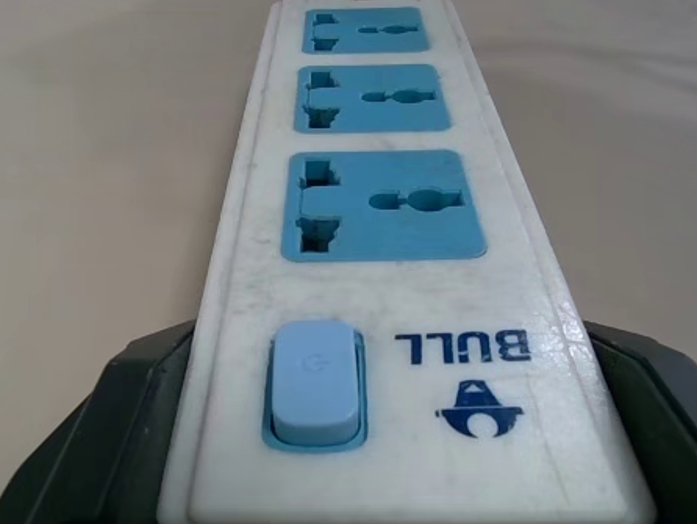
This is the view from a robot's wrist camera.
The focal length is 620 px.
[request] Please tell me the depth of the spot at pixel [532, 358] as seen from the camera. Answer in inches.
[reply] Close to 3.2 in.
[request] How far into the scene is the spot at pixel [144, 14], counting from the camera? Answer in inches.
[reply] Looks like 10.9 in.
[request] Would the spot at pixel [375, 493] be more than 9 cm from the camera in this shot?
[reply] no
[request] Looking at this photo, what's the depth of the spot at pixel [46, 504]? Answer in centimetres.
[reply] Close to 5.8 cm.
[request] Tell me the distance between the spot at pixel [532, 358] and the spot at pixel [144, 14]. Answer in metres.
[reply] Roughly 0.258 m in a straight line.
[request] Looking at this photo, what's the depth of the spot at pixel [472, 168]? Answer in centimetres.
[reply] The depth is 11.9 cm.
